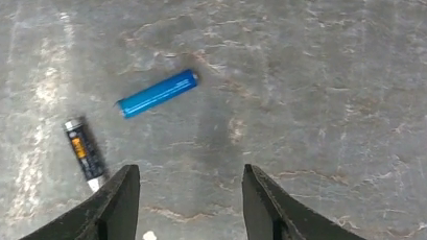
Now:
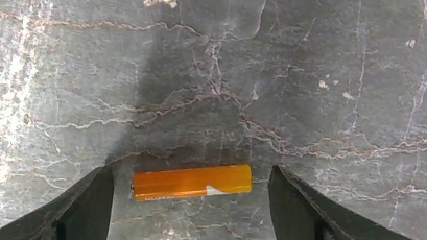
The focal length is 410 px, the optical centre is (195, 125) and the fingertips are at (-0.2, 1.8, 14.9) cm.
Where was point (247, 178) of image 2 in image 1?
out of view
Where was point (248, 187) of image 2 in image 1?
out of view
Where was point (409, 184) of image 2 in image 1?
out of view
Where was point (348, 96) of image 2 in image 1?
out of view
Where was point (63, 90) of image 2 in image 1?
out of view
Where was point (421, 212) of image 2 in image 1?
[385, 4]
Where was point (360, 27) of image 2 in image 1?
out of view
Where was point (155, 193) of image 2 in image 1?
out of view
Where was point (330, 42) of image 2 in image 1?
out of view
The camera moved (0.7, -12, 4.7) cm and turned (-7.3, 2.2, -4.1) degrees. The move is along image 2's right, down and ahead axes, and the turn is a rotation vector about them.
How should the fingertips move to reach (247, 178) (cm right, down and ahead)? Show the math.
Match in image 1: out of view, so can't triangulate
Depth ≈ 14.7 cm
Right of the camera = (x − centre x) × depth ÷ focal length = (247 − 195) × 14.7 ÷ 410 = 1.9 cm
Down from the camera = (y − centre y) × depth ÷ focal length = (178 − 125) × 14.7 ÷ 410 = 1.9 cm
From the fingertips = (right, down, depth) − fingertips = (1.9, 1.9, 14.7) − (-0.2, 1.8, 14.9) = (2.1, 0.1, -0.2) cm
Between the fingers? maybe
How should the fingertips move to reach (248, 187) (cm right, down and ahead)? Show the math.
Match in image 1: out of view, so can't triangulate
Depth ≈ 14.7 cm
Right of the camera = (x − centre x) × depth ÷ focal length = (248 − 195) × 14.7 ÷ 410 = 1.9 cm
Down from the camera = (y − centre y) × depth ÷ focal length = (187 − 125) × 14.7 ÷ 410 = 2.2 cm
From the fingertips = (right, down, depth) − fingertips = (1.9, 2.2, 14.7) − (-0.2, 1.8, 14.9) = (2.1, 0.4, -0.2) cm
Between the fingers? maybe
